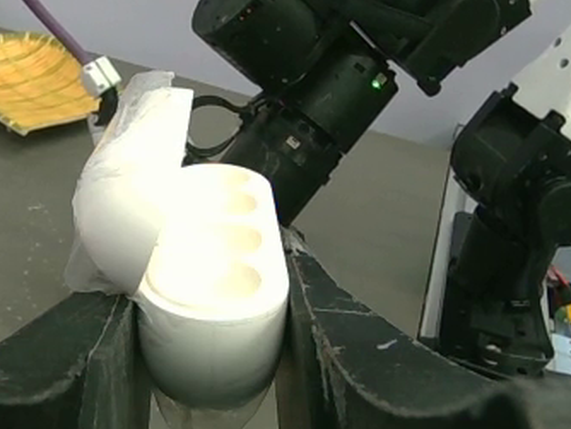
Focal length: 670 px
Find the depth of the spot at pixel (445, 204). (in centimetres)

65.2 cm.

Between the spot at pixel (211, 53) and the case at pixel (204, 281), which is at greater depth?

The spot at pixel (211, 53).

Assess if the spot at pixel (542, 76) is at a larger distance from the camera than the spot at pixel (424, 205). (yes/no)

No.

